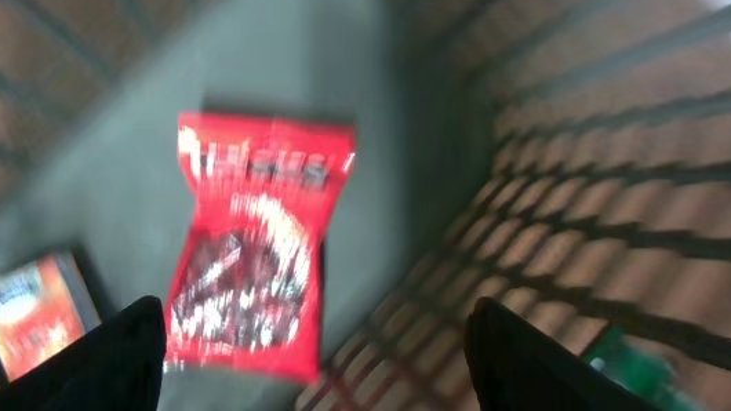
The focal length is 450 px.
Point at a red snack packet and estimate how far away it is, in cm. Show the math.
Pixel: (268, 167)
Endpoints: (237, 368), (269, 119)
Apparent span = sqrt((269 - 237)**2 + (368 - 119)**2) = 251 px
Real span ~ 18.1 cm
Distance = focal length * real span / apparent span = 450 * 18.1 / 251 = 32.5 cm
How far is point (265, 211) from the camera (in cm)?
33.3
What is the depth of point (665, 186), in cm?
19.6
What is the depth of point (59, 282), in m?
0.31
